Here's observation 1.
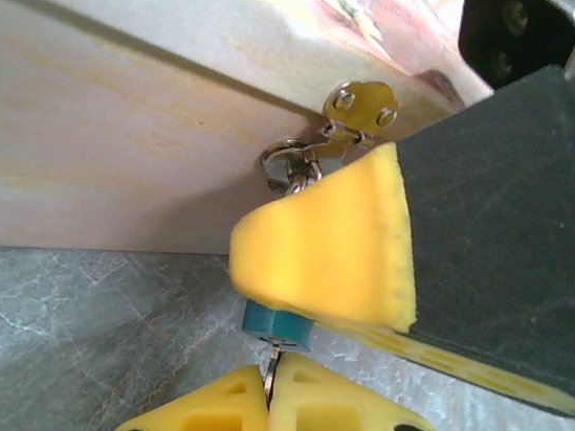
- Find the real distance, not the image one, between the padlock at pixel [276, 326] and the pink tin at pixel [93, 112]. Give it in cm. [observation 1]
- 5.3 cm
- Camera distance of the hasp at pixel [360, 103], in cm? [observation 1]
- 8.7 cm
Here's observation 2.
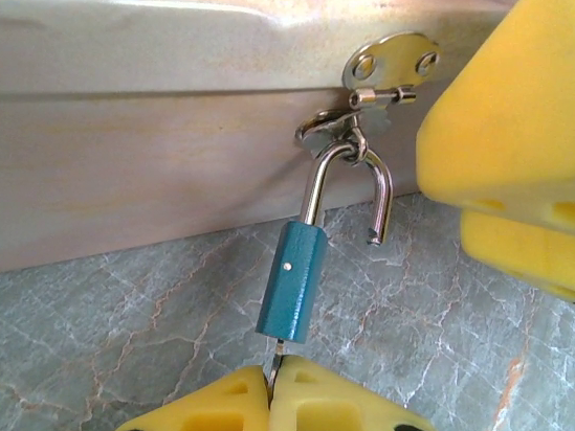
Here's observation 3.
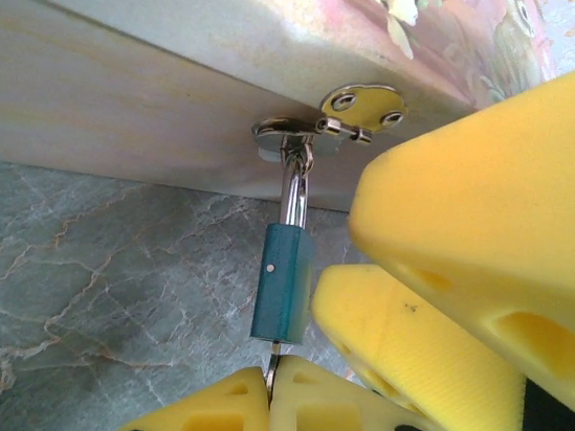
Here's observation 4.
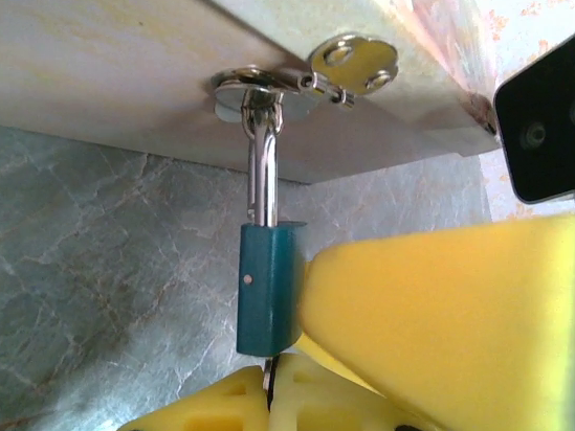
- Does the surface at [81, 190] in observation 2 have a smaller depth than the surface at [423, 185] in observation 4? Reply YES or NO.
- YES
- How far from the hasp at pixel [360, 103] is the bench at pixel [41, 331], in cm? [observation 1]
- 9.1 cm
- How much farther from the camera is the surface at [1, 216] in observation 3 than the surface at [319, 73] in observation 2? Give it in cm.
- 2.6 cm
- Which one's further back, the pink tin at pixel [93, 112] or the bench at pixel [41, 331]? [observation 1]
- the bench
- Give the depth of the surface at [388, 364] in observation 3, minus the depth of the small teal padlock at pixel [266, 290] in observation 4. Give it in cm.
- 2.2 cm
